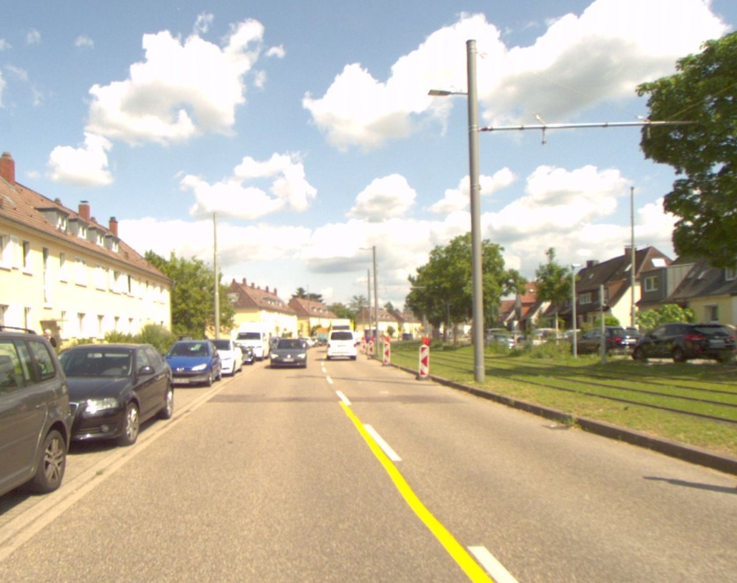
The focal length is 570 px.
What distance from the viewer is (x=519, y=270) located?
177 ft

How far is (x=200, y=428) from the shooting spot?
990 cm

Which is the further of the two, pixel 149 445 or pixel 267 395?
pixel 267 395

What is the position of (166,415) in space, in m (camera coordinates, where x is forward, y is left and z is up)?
(9.83, 3.77, -2.27)

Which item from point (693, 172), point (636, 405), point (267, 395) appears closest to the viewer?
point (636, 405)

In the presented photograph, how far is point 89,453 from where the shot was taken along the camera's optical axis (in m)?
7.42

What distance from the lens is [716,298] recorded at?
144 feet

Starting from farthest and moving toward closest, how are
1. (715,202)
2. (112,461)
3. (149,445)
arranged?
(715,202), (149,445), (112,461)

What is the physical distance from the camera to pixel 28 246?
76.1 feet

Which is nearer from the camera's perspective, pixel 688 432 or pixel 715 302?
pixel 688 432

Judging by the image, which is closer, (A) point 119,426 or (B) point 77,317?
(A) point 119,426

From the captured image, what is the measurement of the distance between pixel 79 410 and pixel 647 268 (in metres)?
53.6

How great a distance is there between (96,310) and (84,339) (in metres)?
4.32

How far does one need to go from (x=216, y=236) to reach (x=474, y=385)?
29.5m

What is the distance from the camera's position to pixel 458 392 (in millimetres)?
15377

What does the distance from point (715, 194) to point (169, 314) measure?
37.1 m

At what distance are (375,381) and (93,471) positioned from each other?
12.8 m

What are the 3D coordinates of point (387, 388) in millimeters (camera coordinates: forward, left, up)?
(16699, -404, -2859)

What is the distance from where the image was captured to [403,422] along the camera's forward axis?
10.4 m

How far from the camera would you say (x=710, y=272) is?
4642 cm

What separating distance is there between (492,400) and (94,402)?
9262mm

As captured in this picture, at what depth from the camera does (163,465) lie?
6976 millimetres

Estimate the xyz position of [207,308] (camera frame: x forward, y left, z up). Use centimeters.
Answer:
(5160, 1552, -154)
